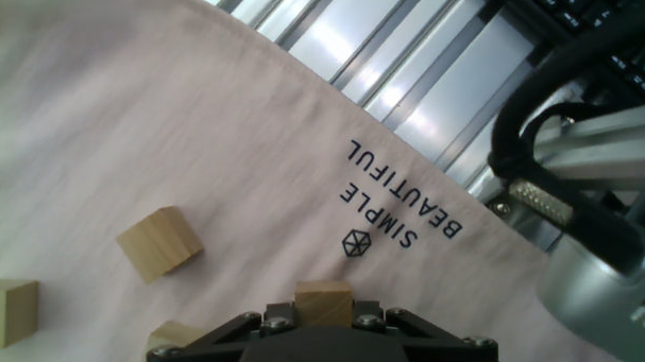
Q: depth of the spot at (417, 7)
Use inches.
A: Close to 11.3 in.
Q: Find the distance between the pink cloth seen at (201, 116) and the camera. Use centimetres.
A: It's roughly 28.3 cm from the lens.
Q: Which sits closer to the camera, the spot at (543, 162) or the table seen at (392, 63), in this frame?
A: The nearer one is the spot at (543, 162).
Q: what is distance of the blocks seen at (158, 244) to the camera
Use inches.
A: 10.0 in or so.
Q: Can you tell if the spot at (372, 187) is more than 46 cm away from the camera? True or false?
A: False.
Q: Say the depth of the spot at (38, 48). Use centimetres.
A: About 28.3 cm.
